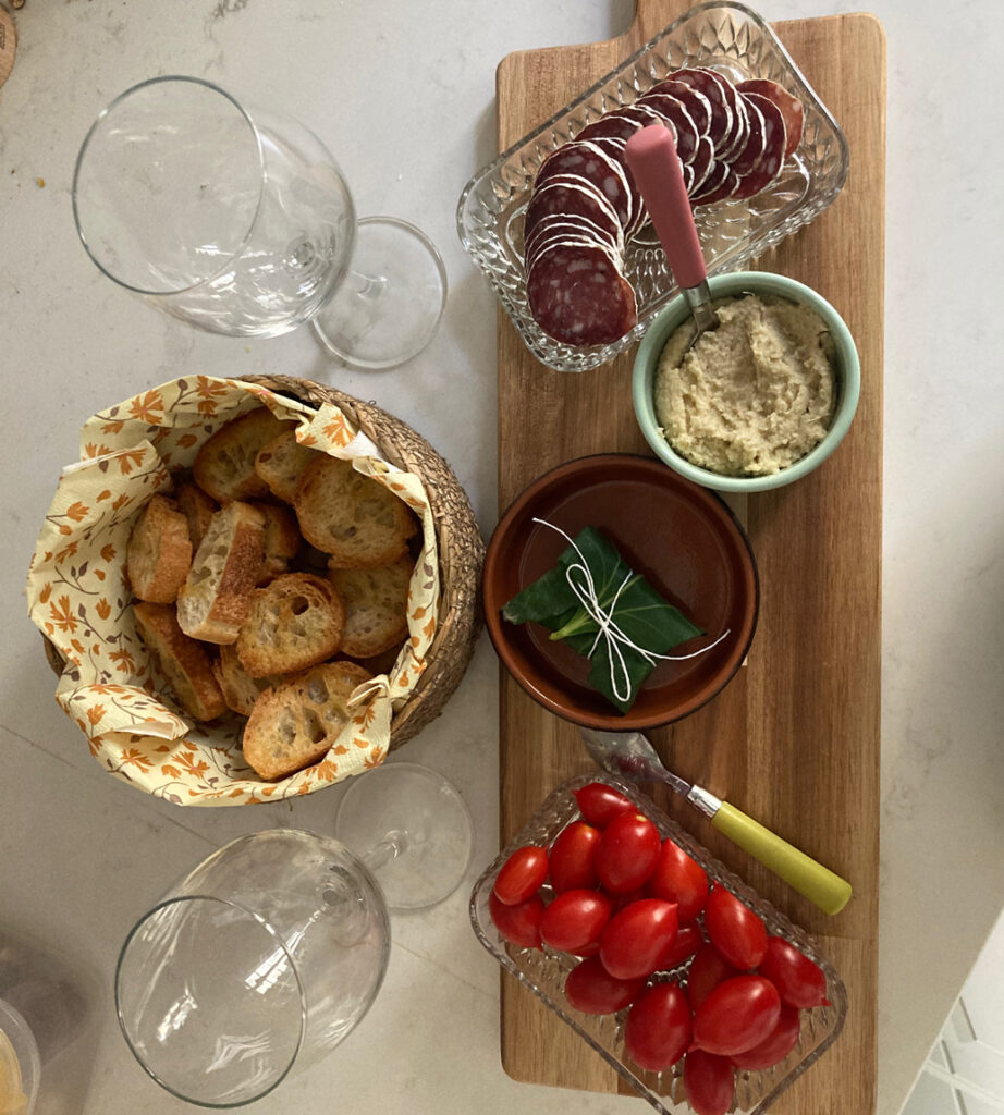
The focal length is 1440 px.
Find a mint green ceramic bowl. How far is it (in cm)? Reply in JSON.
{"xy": [725, 291], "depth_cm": 69.7}
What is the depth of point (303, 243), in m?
0.659
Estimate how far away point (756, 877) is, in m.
0.746
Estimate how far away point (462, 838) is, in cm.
79.0
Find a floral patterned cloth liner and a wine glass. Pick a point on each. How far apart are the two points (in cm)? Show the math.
Floral patterned cloth liner: pixel (105, 597), depth ~ 72.0 cm
Wine glass: pixel (246, 227), depth ~ 64.2 cm
Gap in the image plane ~ 18.7 cm
Depth gap = 72.0 - 64.2 = 7.8 cm
Straight-line distance = sqrt(gap in the image plane**2 + depth gap**2) = sqrt(18.7**2 + 7.8**2) = 20.3 cm
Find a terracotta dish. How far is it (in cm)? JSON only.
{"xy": [656, 552], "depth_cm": 73.6}
